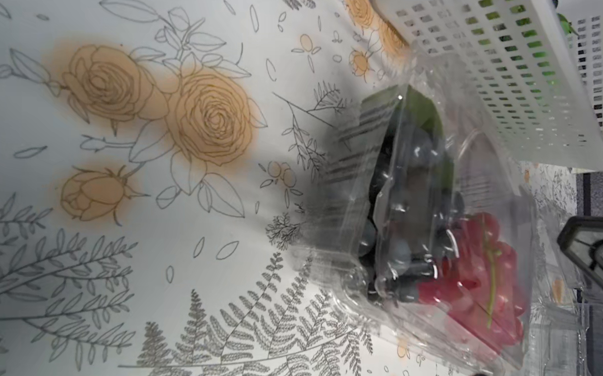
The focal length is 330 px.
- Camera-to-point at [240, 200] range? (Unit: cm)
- 16.5 centimeters.
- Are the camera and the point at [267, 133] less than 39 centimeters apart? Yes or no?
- Yes.
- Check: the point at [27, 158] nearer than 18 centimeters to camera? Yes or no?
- Yes.
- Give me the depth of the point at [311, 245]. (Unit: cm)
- 19.1 centimeters.
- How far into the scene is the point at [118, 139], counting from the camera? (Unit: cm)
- 13.5 centimeters.
